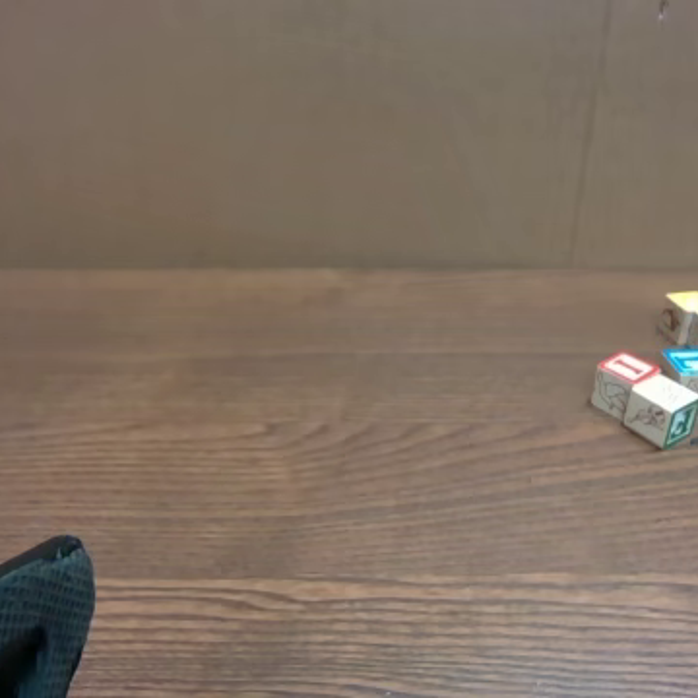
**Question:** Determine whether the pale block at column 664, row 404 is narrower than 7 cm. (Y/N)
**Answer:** Y

